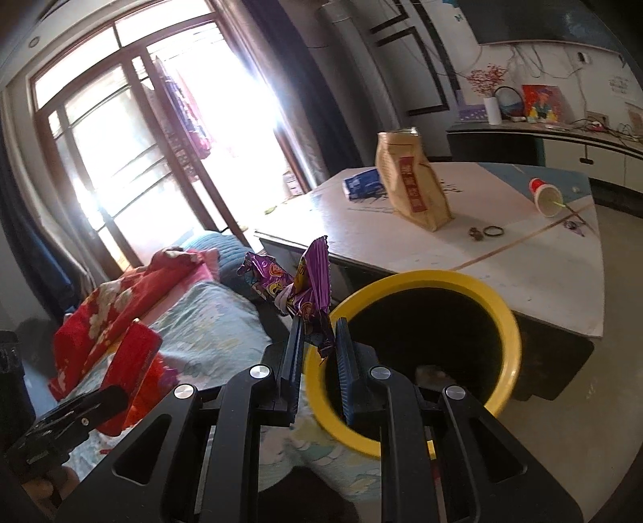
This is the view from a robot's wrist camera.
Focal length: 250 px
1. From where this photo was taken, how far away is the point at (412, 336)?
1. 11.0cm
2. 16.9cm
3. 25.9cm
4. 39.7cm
4
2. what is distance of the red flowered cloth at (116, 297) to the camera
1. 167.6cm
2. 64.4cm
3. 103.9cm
2
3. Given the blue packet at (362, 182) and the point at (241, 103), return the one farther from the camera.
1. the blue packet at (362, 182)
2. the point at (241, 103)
2
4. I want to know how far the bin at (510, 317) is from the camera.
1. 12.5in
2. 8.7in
2
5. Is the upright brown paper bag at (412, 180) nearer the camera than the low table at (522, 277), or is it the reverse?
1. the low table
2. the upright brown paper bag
1
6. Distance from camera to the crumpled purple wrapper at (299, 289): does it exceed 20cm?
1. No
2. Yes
1
